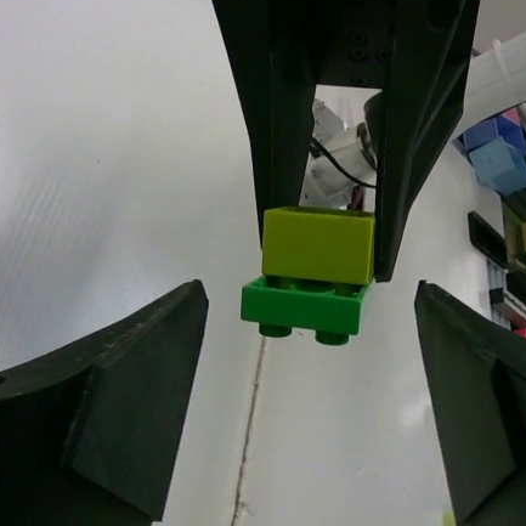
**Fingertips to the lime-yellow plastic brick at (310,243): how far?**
Estimated at 0.9in.

